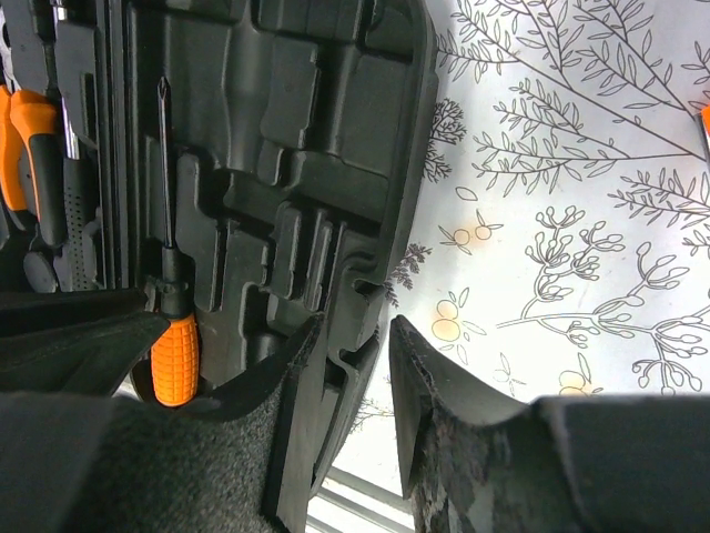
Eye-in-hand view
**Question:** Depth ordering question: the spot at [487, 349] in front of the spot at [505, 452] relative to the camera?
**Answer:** no

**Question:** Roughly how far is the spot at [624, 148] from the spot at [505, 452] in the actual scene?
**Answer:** 13.9 cm

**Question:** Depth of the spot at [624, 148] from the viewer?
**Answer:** 14.3 cm

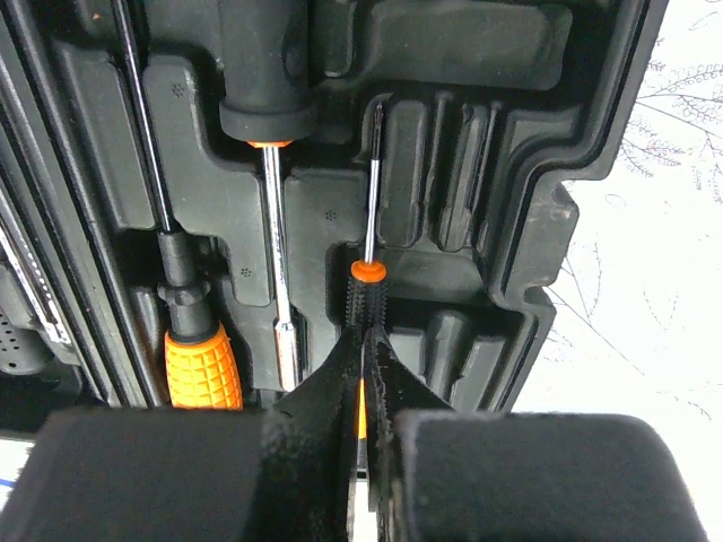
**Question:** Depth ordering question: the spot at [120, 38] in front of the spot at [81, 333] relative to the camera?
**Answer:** yes

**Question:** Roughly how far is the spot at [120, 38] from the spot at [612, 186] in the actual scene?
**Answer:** 14.8 cm

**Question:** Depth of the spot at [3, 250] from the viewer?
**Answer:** 15.1 cm

